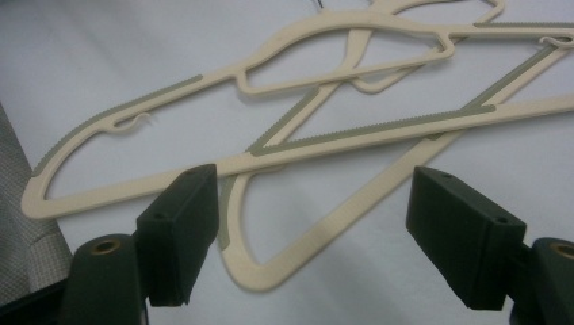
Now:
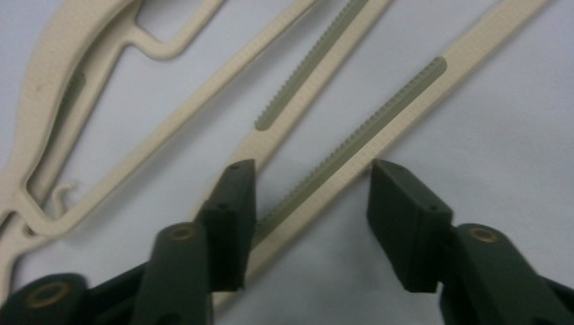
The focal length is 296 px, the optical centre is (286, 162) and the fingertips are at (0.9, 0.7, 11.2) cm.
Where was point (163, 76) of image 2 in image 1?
[365, 101]
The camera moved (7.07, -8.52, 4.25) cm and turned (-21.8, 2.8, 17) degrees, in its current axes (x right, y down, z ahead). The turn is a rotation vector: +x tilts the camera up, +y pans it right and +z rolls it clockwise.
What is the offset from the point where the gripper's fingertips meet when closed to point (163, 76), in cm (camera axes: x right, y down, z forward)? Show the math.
Match in image 1: (365, 101)
Lens distortion: small
With the camera's turn undone = (365, 101) rotated by (21.8, -2.8, -17) degrees = (319, -54)
Shift in x = 319 - 163 = 156 px
Pixels from centre = 319 - 286 = 33 px
Depth = (focal length * move right - pixels from centre * move ahead) / shift = (296 * 7.07 - 33 * 4.25) / 156 = (2092.72 - 140.25) / 156 = 1952.47 / 156 = 12.5 cm
Right of the camera = (x - centre x) * depth / focal length = (163 - 286) * 12.5 / 296 = -5.2 cm
Down from the camera = (y - centre y) * depth / focal length = (76 - 162) * 12.5 / 296 = -3.6 cm
From the fingertips = (right, down, depth) - fingertips = (-5.2, -3.6, 12.5) - (0.9, 0.7, 11.2) = (-6.1, -4.3, 1.3) cm
Between the fingers? no
